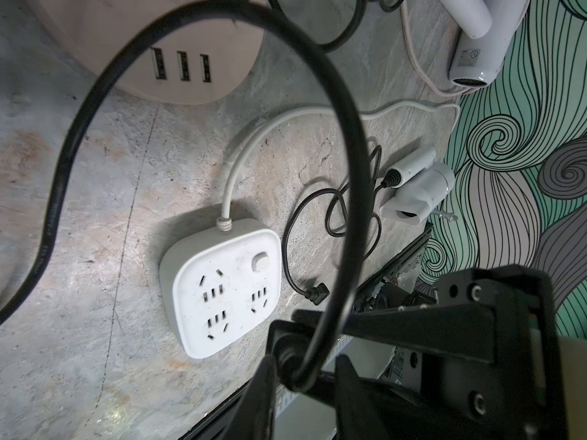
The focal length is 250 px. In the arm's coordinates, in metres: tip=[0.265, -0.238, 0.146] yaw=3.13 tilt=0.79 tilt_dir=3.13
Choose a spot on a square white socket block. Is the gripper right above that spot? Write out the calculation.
Square white socket block: pixel (220, 269)
Going straight down, the gripper lands at: (171, 234)
Error right in the image ≈ 0.018 m
Error up in the image ≈ -0.024 m
Image right, in the arm's axes = (cos(yaw), sin(yaw)) = (cos(3.13), sin(3.13)) = (-1.000, 0.012)
Image up, in the arm's axes = (-sin(yaw), cos(yaw)) = (-0.012, -1.000)
Move = error right * image right + error up * image up = 0.018 * (-1.000, 0.012) + (-0.024) * (-0.012, -1.000) = (-0.018, 0.024) m
Goal = tip + move = (0.265, -0.238) + (-0.018, 0.024) = (0.247, -0.214) m
Distance to move = sqrt((-0.018)^2 + 0.024^2) = 0.030 m
Lined up (within 0.02 m)? 0.030 >= 0.02, so no
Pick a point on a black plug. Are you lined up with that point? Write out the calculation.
Black plug: pixel (318, 292)
Going straight down, the gripper lands at: (171, 234)
Error right in the image ≈ 0.147 m
Error up in the image ≈ -0.133 m
Image right, in the arm's axes = (cos(yaw), sin(yaw)) = (cos(3.13), sin(3.13)) = (-1.000, 0.012)
Image up, in the arm's axes = (-sin(yaw), cos(yaw)) = (-0.012, -1.000)
Move = error right * image right + error up * image up = 0.147 * (-1.000, 0.012) + (-0.133) * (-0.012, -1.000) = (-0.145, 0.135) m
Goal = tip + move = (0.265, -0.238) + (-0.145, 0.135) = (0.120, -0.103) m
Distance to move = sqrt((-0.145)^2 + 0.135^2) = 0.198 m
Lined up (within 0.02 m)? 0.198 >= 0.02, so no
